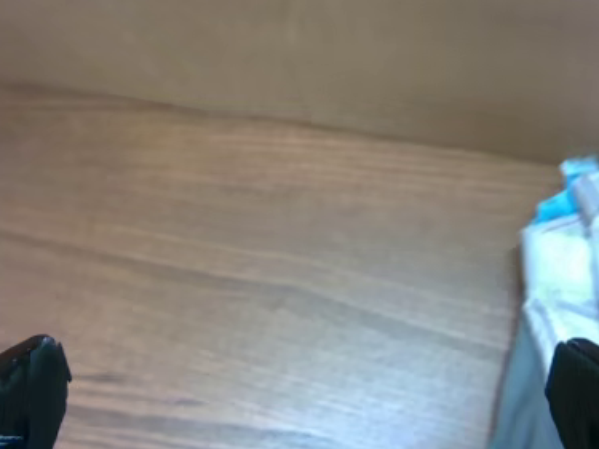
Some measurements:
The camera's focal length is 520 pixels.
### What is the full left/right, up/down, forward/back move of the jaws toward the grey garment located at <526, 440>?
I'd say 0.131 m right, 0.203 m down and 0.145 m forward.

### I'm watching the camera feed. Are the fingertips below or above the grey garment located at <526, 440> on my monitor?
The fingertips appear above the grey garment located at <526, 440> in the image.

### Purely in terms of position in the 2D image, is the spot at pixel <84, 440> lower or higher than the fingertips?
In the 2D image, the spot at pixel <84, 440> appears lower than the fingertips.

